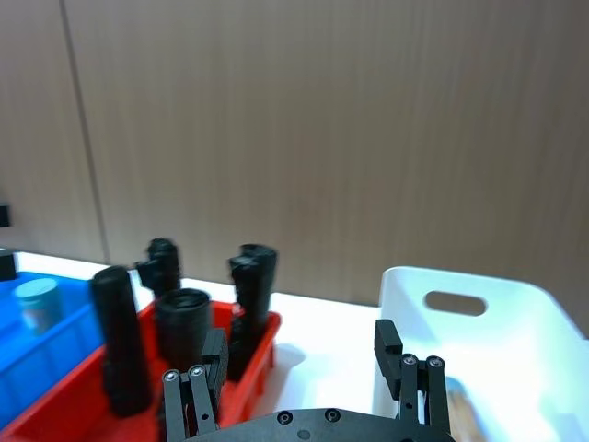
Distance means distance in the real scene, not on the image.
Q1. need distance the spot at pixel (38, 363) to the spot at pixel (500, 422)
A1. 51.5 cm

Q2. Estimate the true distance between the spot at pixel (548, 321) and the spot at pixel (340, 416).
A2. 43.2 cm

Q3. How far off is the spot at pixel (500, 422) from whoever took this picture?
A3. 39.4 cm

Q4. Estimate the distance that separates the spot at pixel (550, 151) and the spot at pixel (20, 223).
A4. 95.6 cm

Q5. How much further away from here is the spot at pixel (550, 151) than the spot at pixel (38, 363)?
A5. 6.5 cm

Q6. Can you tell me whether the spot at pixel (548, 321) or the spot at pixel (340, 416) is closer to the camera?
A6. the spot at pixel (340, 416)

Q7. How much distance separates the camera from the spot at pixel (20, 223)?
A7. 75.4 cm

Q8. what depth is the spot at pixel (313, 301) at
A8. 62.4 cm

